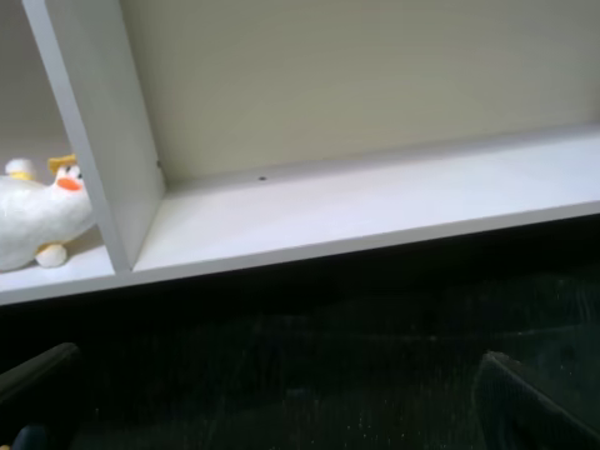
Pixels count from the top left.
Per the wrist feed, pointing the jaws at the divider at 78,25 needs a move up.
The horizontal offset in the image from the tool tip to the divider at 78,25 is 13.6 centimeters left.
The distance separating the white duck plush from the fingertips is 27.8 centimeters.
Along the tool axis, the divider at 78,25 sits beyond the tool tip by 21.9 centimeters.
